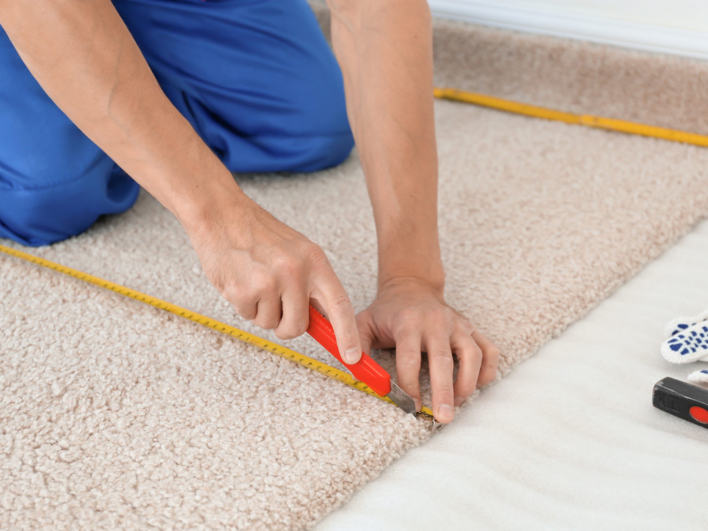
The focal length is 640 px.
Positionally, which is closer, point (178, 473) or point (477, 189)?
point (178, 473)

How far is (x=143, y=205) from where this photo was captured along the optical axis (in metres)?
1.40

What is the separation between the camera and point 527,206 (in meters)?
1.36

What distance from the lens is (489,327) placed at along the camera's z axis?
1.00 meters

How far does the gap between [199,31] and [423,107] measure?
0.63 m

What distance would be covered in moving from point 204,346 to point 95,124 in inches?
14.0

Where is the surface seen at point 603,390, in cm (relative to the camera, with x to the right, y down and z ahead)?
(36, 18, 91)

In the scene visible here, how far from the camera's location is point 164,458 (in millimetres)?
774

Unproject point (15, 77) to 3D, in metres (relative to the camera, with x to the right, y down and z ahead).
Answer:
(-0.63, -0.35, 1.18)

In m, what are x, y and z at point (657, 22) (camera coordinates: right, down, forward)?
(0.80, -0.64, 1.69)

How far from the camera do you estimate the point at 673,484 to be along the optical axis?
2.46 ft

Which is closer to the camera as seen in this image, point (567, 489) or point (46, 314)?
point (567, 489)

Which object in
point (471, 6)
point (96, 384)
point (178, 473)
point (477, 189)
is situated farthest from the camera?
point (471, 6)

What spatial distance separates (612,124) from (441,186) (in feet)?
1.85

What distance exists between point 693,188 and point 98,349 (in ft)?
4.04

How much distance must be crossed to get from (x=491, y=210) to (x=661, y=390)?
0.60 metres

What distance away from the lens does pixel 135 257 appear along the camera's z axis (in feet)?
3.96

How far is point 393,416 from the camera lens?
83 cm

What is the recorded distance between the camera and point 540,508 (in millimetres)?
735

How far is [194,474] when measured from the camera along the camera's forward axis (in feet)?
2.46

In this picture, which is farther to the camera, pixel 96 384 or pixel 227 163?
pixel 227 163

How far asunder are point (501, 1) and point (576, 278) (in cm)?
110

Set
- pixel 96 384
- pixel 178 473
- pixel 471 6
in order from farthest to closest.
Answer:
pixel 471 6, pixel 96 384, pixel 178 473
